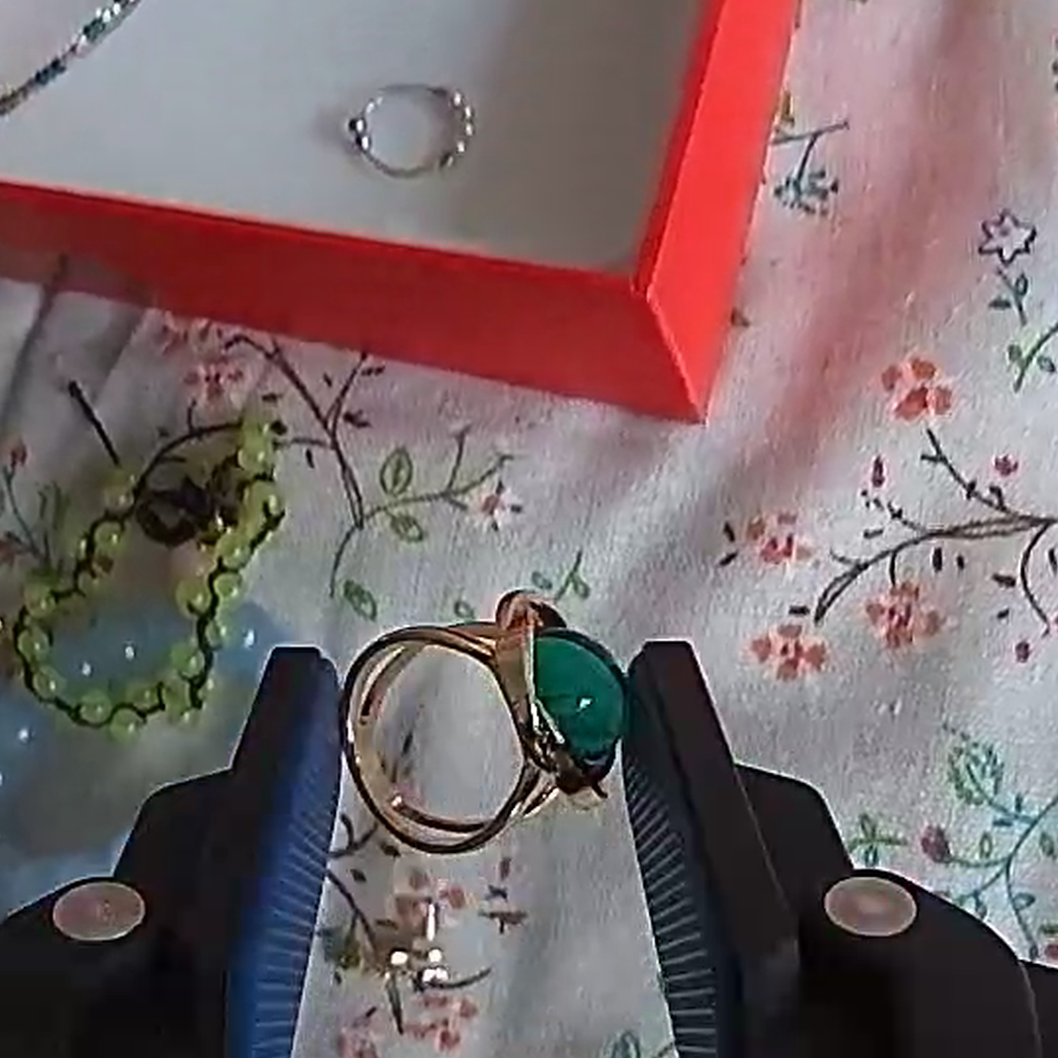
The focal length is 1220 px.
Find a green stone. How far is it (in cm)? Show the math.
Pixel: (573, 671)
Endpoints: (580, 638), (580, 760)
Apparent size = 760 - 638 = 122 px
Actual size ~ 1.3 cm
Depth = focal length * actual size / apparent size = 1220 * 1.3 / 122 = 13.0 cm
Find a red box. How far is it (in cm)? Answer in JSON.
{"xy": [638, 325], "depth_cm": 15.3}
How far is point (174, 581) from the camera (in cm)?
20.1
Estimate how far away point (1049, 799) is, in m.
0.163
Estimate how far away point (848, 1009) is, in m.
0.070
